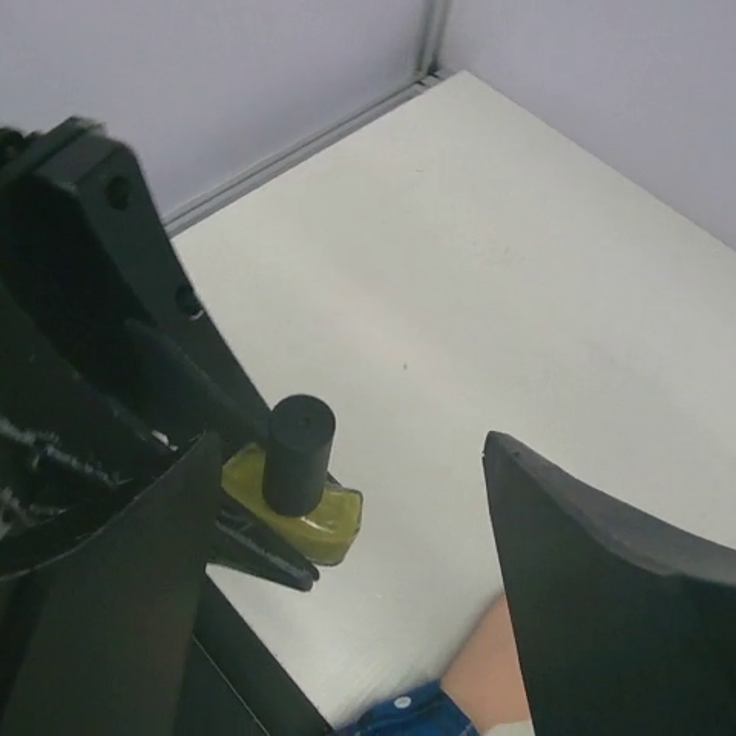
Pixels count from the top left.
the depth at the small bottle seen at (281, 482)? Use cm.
approximately 14.4 centimetres

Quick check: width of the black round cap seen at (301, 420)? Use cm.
approximately 1.4 centimetres

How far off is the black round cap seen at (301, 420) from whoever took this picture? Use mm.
approximately 133 millimetres

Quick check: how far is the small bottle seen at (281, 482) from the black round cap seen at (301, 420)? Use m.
approximately 0.020 metres

